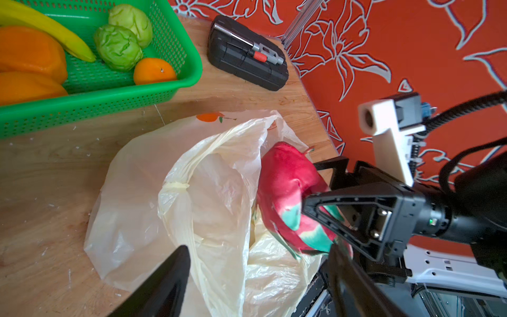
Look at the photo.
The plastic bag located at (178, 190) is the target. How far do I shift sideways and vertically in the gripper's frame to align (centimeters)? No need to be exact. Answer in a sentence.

In gripper coordinates, pointing the fingers straight at the plastic bag located at (178, 190) calls for a shift of 9 centimeters to the left and 4 centimeters down.

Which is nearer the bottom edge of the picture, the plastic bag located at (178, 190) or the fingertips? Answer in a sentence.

The fingertips are nearer the bottom of the picture than the plastic bag located at (178, 190).

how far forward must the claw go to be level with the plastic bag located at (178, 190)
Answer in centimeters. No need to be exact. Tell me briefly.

10 centimeters from the fingertips.

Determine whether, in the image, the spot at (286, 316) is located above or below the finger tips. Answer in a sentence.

In the image, the spot at (286, 316) is below the finger tips.

